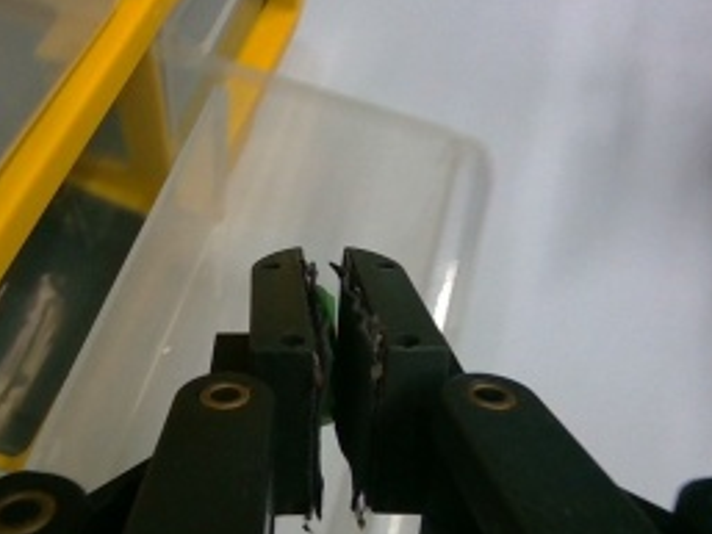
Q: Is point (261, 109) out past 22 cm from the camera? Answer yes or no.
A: No.
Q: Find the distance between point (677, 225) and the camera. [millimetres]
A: Around 305 mm.
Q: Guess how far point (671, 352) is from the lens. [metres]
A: Around 0.273 m.
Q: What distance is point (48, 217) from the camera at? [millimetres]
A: Around 235 mm.
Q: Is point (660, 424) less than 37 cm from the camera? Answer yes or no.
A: Yes.
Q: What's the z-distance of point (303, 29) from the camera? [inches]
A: Around 12.7 in.
